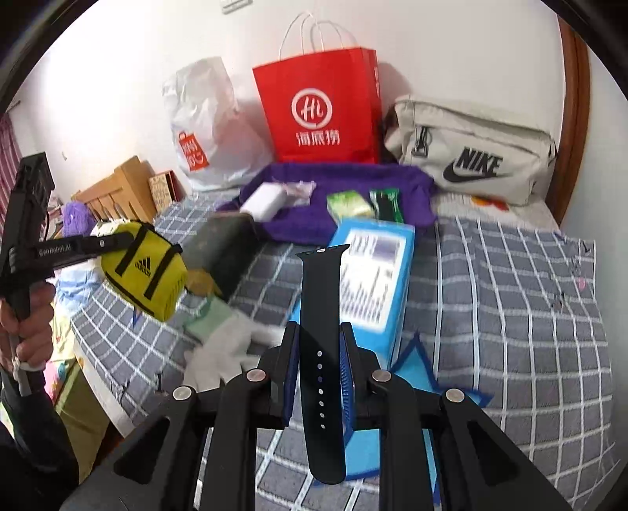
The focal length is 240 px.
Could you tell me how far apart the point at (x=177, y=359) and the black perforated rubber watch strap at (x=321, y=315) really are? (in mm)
241 mm
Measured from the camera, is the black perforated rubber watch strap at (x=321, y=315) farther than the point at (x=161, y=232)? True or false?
False
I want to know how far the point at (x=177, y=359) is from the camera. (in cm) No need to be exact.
25 cm
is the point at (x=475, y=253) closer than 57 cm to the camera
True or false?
True
